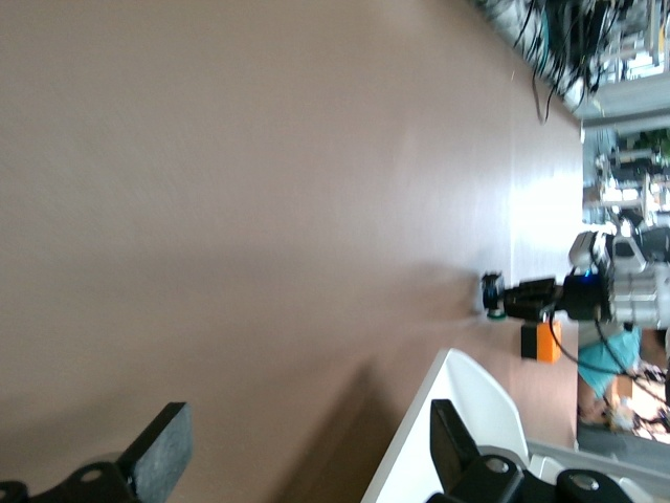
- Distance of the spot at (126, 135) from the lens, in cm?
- ~24.1 cm
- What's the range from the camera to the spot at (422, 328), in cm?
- ~53.5 cm
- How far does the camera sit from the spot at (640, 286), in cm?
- ~52.6 cm
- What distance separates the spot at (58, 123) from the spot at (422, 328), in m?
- ~0.445 m
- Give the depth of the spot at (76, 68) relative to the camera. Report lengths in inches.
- ~8.7 in
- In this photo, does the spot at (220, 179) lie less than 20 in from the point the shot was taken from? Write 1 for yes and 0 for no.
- 1
